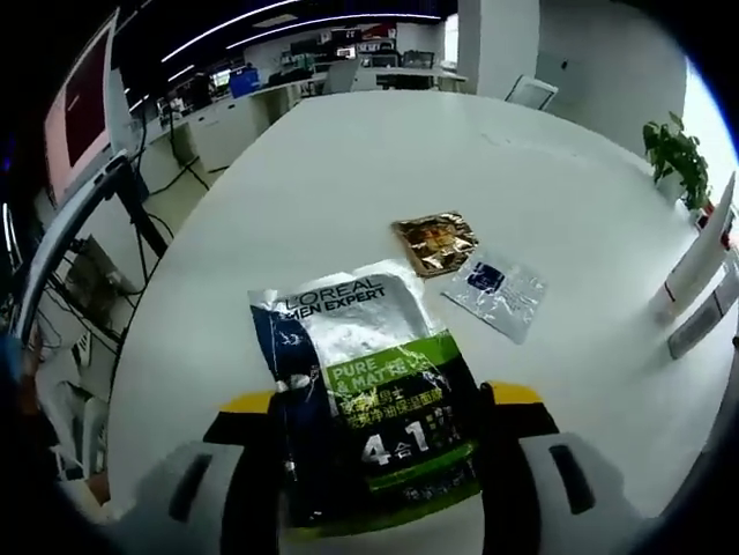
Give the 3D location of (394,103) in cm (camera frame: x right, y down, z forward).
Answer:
(5.1, -46.7, 53.9)

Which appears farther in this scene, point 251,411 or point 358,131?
point 358,131

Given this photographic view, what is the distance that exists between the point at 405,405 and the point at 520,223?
0.643 ft

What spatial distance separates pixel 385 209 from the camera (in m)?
0.220

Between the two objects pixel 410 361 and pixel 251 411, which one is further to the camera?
pixel 410 361

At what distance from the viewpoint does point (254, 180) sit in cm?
28.6

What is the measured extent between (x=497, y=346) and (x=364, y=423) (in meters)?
0.091

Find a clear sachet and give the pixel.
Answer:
(495, 294)

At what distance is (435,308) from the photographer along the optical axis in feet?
0.501

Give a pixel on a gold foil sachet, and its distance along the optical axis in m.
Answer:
(433,243), 0.188 m

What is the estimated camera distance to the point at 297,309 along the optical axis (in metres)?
0.153

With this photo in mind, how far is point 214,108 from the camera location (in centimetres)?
152.5

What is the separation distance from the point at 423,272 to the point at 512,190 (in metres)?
0.176

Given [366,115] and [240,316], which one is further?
[366,115]

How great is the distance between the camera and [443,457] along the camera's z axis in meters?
0.086

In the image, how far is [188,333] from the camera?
0.481 ft

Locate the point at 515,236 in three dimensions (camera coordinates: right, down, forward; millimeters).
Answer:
(127, -36, 193)

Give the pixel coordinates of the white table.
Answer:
(346, 174)

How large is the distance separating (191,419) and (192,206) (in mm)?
2269

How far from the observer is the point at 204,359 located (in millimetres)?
134
